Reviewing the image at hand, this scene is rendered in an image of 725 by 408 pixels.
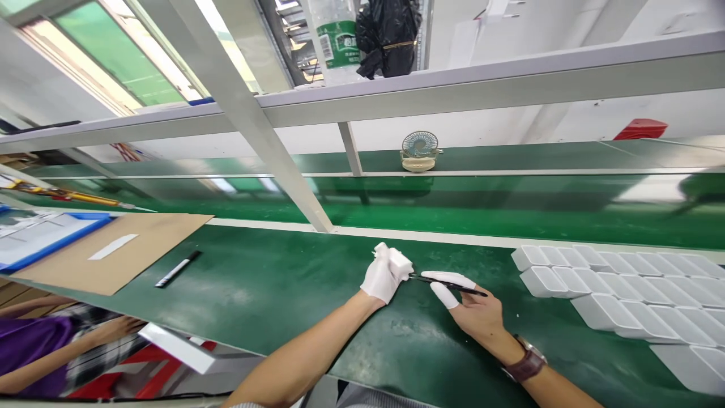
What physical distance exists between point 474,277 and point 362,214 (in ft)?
1.315

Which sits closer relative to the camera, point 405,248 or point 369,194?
point 405,248

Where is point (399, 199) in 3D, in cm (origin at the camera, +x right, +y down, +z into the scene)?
(19.3, -4.3, 102.0)

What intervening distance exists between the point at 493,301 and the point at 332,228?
0.452m

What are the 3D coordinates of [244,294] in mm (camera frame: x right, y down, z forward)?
(-310, 301, 452)

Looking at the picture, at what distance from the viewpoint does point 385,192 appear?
3.327 ft

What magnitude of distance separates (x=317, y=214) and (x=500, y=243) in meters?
0.516

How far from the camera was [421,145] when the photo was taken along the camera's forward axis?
30.56 inches

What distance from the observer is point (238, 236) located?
62.3cm

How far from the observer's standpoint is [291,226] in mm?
613

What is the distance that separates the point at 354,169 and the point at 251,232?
0.551 m

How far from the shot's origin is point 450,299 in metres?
0.275

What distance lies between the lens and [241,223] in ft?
2.278

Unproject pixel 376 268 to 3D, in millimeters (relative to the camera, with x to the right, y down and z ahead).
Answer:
(23, 167, 356)

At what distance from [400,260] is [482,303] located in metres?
0.149

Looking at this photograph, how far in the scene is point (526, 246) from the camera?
1.323ft

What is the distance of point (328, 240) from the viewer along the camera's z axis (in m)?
0.564

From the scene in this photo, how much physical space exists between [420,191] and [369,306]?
79.9cm

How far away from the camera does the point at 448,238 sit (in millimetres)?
541
